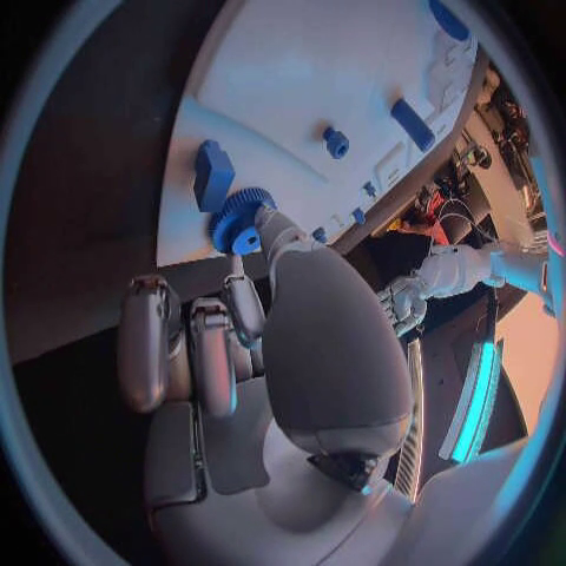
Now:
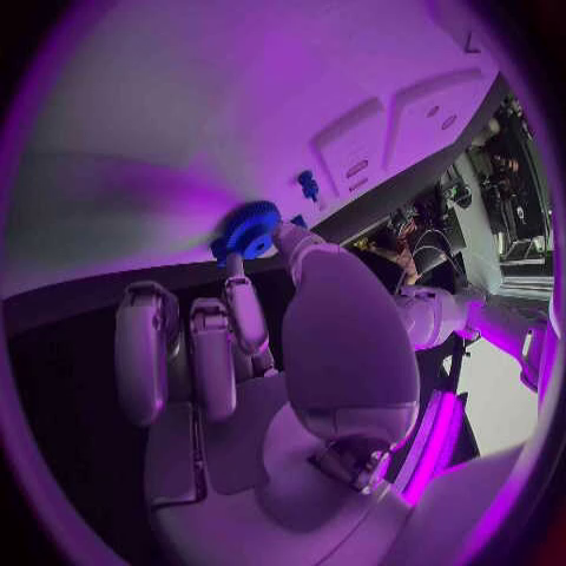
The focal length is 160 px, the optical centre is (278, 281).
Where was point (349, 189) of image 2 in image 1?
[388, 185]
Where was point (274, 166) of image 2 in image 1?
[357, 183]
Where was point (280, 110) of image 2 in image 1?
[367, 161]
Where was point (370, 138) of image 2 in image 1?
[399, 159]
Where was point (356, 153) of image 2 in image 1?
[393, 168]
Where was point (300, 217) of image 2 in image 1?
[359, 209]
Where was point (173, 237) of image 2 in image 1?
[303, 226]
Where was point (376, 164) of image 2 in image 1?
[402, 168]
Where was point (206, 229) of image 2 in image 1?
[318, 220]
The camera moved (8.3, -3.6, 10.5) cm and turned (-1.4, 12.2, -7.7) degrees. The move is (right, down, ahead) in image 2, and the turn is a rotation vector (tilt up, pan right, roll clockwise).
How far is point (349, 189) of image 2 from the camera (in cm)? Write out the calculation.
Same point in image 1: (388, 185)
Lens distortion: too large to triangulate
Depth by eye: about 16.2 cm
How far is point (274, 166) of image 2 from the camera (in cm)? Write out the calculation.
Same point in image 1: (357, 183)
Lens distortion: too large to triangulate
Depth by eye: about 10.0 cm
